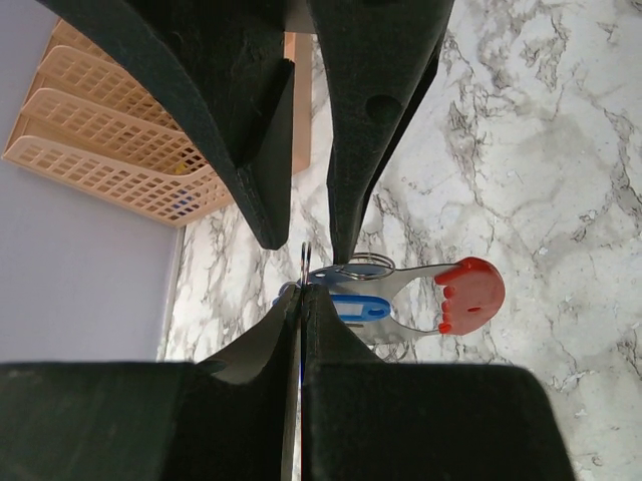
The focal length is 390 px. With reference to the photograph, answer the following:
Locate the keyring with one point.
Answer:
[431,291]

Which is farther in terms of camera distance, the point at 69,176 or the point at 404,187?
the point at 69,176

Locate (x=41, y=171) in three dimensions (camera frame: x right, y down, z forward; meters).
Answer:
(-0.406, -0.106, 0.557)

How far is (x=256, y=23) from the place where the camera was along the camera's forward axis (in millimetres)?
109

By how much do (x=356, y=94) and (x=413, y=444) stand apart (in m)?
0.07

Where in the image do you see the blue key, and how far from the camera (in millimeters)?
(351, 307), 159 millimeters

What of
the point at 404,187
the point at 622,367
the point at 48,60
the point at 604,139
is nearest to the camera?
the point at 622,367

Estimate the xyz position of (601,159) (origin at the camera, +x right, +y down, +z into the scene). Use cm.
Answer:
(23.0, -7.1, 32.3)

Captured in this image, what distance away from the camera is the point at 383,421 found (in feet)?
0.10

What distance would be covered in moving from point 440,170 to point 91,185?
508mm

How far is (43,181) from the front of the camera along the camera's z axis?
1.876ft

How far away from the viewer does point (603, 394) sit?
0.27m

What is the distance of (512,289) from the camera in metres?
0.33

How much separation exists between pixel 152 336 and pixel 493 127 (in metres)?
0.59

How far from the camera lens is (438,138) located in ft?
1.41

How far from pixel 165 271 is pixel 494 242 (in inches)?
21.90

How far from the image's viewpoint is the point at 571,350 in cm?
29.4

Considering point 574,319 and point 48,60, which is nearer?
point 574,319

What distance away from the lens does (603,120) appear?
13.05 inches
